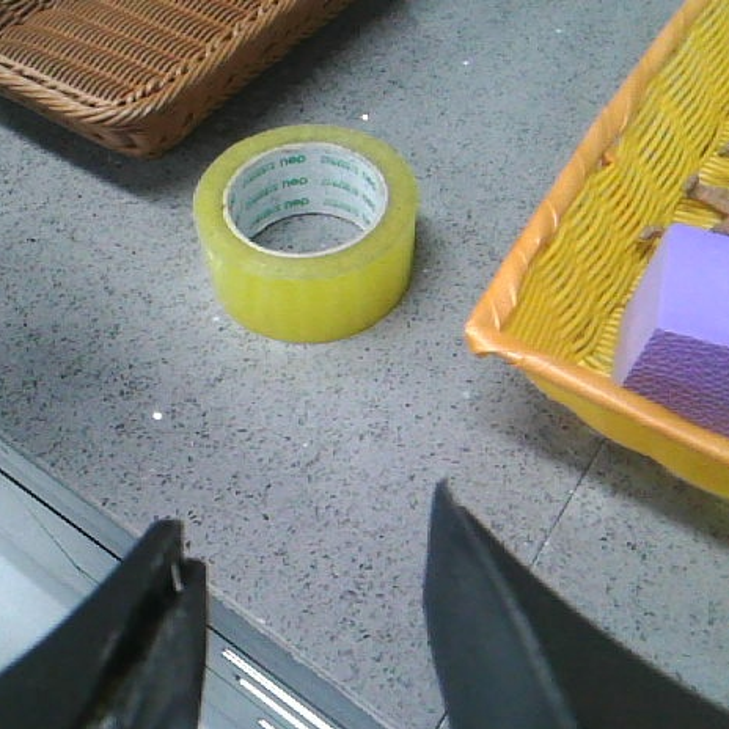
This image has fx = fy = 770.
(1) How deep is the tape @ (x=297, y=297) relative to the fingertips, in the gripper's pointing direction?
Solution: Something like 25.1 cm.
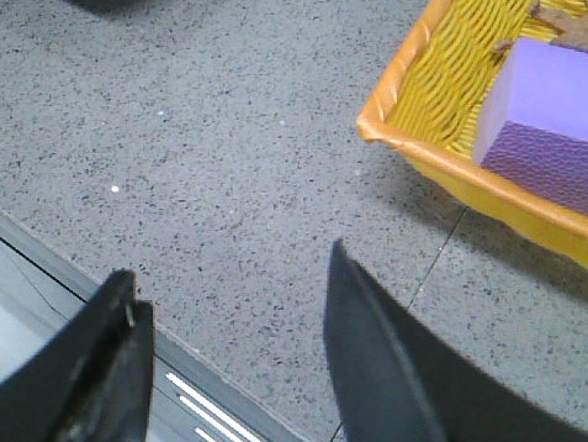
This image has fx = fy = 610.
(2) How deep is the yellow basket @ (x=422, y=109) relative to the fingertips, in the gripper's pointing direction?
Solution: Something like 21.7 cm.
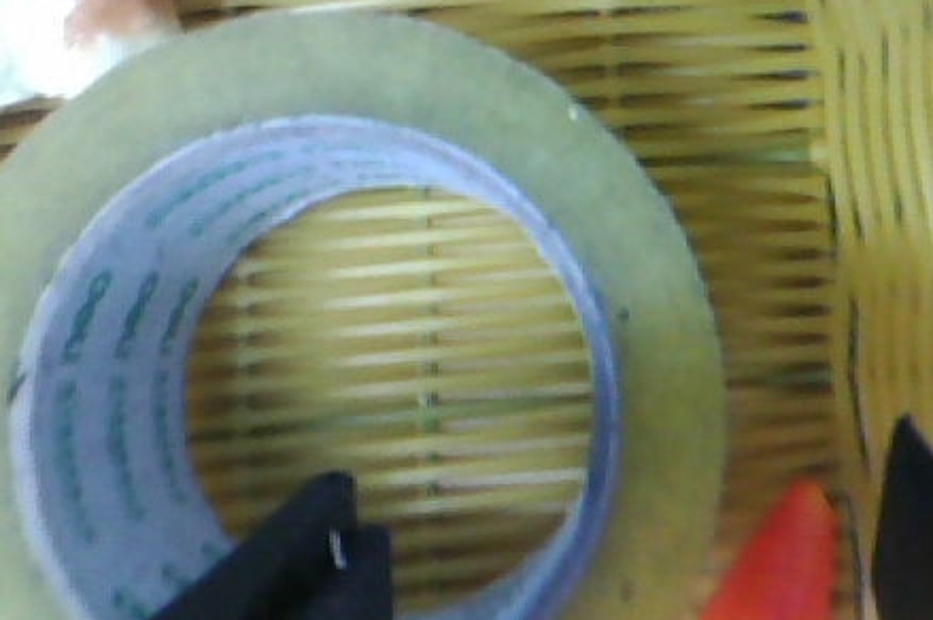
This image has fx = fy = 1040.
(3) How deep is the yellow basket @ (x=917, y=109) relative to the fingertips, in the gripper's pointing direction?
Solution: Something like 6.6 cm.
